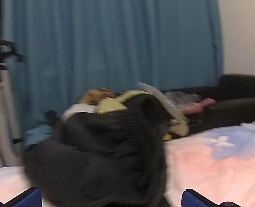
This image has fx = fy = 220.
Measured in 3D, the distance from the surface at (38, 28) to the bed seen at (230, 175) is 139.0 centimetres.
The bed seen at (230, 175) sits 39.6 centimetres from the camera.
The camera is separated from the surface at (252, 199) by 31.7 centimetres.
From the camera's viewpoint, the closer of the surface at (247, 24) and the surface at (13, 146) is the surface at (13, 146).
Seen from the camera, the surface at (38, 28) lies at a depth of 132.8 centimetres.
